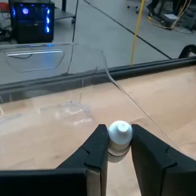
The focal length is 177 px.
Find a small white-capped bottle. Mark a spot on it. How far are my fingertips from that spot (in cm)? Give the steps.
Where the fingertips would meet: at (117, 130), depth: about 11.0 cm
Small white-capped bottle: at (120, 135), depth: about 9.1 cm
Ahead = object depth - fingertip depth = 9.1 - 11.0 = -1.9 cm
Right of the fingertips: about -0.1 cm
Down from the fingertips: about 0.0 cm
Straight-line distance = sqrt(ahead^2 + right^2 + down^2) = sqrt((-1.9)^2 + (-0.1)^2 + 0.0^2) = 1.9 cm
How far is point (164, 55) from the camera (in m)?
2.742
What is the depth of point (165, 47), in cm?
301.6
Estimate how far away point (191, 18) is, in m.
4.101
